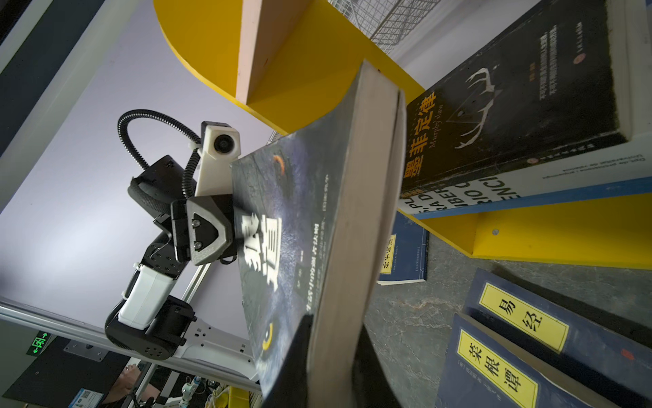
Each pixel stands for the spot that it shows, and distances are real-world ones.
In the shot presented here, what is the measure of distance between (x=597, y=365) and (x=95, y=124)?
3.754 feet

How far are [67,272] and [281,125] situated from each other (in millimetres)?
899

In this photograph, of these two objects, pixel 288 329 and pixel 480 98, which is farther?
pixel 480 98

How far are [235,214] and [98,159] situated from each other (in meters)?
0.791

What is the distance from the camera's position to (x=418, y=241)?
0.487 m

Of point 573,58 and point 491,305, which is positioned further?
point 491,305

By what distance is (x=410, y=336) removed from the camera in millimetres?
411

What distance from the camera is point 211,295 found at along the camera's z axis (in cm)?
80.7

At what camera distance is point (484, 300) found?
0.319 meters

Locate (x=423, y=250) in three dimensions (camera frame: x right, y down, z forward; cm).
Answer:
(19.2, 10.1, 46.4)

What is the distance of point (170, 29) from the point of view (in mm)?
233

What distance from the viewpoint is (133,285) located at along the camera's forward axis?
370mm

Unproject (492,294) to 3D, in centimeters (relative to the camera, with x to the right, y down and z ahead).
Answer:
(22.3, 12.5, 31.3)

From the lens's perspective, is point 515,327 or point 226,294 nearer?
point 515,327

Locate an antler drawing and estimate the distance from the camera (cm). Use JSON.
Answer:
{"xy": [484, 112], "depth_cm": 21.2}

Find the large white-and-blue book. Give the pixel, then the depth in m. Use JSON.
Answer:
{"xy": [564, 172], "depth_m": 0.161}

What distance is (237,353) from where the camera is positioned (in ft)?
1.653

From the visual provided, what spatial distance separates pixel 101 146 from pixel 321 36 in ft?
2.643

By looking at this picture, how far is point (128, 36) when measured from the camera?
72.4cm
